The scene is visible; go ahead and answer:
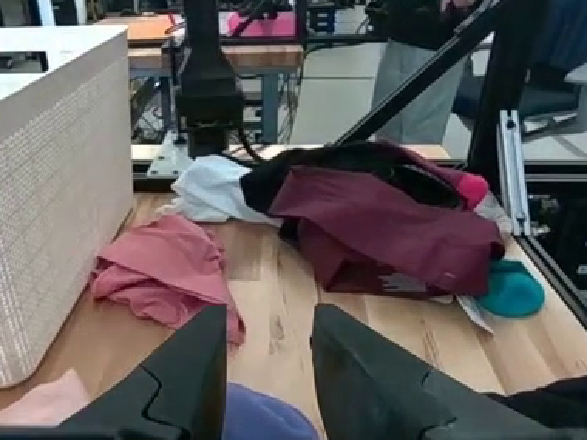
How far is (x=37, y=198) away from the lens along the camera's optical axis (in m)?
0.355

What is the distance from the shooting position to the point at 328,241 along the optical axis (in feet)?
1.671

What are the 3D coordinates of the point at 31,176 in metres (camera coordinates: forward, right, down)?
(0.341, -0.188, -0.032)

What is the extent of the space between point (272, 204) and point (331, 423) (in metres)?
0.472

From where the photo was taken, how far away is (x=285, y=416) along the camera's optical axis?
339 mm

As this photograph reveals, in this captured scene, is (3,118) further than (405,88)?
No

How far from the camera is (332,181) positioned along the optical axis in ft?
1.833

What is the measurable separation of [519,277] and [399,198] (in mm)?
134

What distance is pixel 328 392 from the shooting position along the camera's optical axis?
93mm

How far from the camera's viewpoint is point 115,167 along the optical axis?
54.0 centimetres

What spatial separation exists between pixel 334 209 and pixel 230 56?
119.4cm

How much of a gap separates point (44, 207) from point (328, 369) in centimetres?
34.0

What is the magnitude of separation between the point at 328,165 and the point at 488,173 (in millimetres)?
223

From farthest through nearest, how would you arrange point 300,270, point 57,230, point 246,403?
point 300,270 → point 57,230 → point 246,403

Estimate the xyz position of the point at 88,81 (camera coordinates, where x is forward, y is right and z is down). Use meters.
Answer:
(0.438, -0.185, -0.126)

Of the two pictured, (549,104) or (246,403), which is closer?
(246,403)

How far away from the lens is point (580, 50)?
220.2 cm

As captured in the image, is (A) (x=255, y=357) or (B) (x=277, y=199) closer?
(A) (x=255, y=357)

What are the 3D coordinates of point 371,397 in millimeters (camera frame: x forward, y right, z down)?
(74, 11, 26)

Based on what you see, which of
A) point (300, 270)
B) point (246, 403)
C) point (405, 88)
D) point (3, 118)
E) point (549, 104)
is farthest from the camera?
point (549, 104)

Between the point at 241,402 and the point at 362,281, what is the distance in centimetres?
19.2

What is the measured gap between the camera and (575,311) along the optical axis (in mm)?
479

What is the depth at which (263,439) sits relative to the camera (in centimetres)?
32.2
